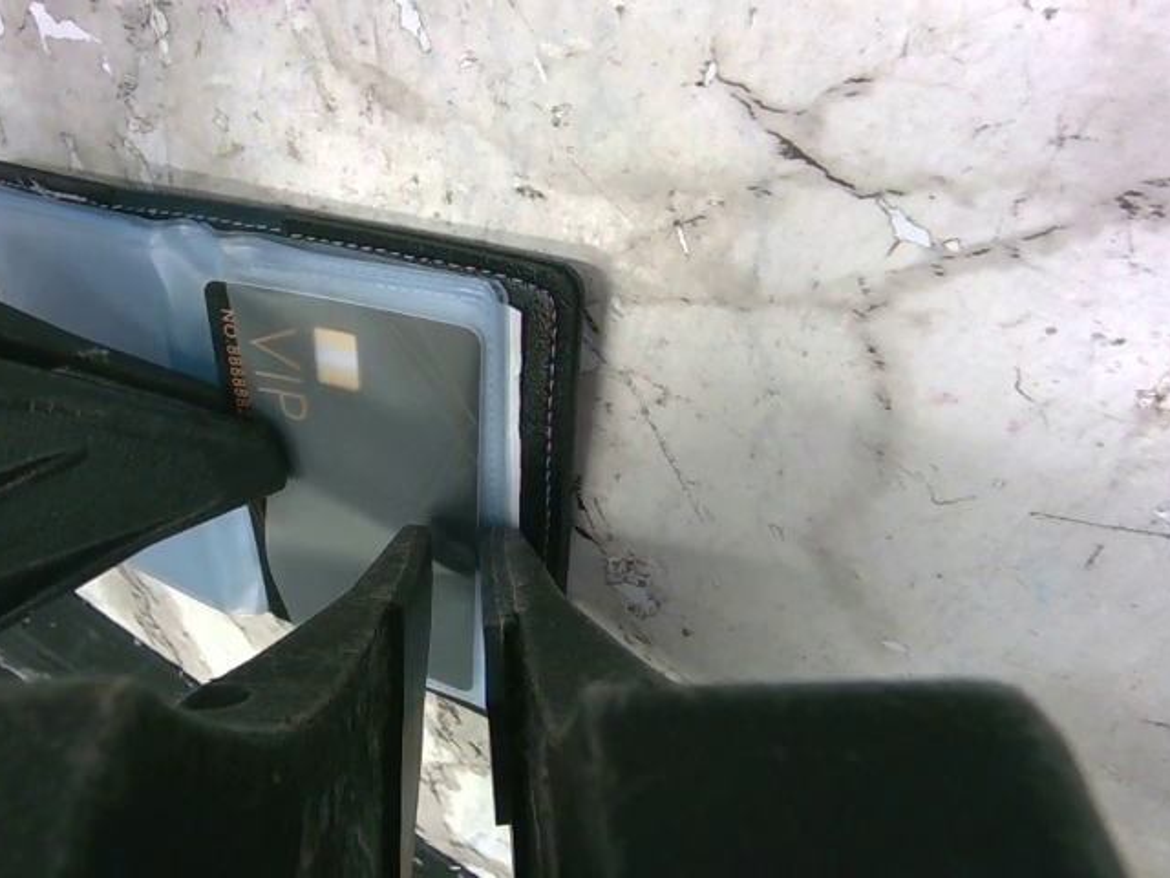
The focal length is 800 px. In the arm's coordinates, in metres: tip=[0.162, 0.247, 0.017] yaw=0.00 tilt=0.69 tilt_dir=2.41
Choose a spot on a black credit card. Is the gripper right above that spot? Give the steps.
Black credit card: pixel (357, 374)
Spot straight below the gripper: (459, 541)
Offset right in the image ≈ -0.019 m
Offset up in the image ≈ 0.032 m
Image right, in the arm's axes = (cos(yaw), sin(yaw)) = (cos(0.00), sin(0.00)) = (1.000, 0.000)
Image up, in the arm's axes = (-sin(yaw), cos(yaw)) = (0.000, 1.000)
Move = offset right · image right + offset up · image up = -0.019 · (1.000, 0.000) + 0.032 · (0.000, 1.000) = (-0.019, 0.032) m
Goal = tip + move = (0.162, 0.247) + (-0.019, 0.032) = (0.143, 0.279) m
Length of the move = √((-0.019)² + 0.032²) = 0.037 m
Lined up (within 0.02 m)? 0.037 ≥ 0.02, so no
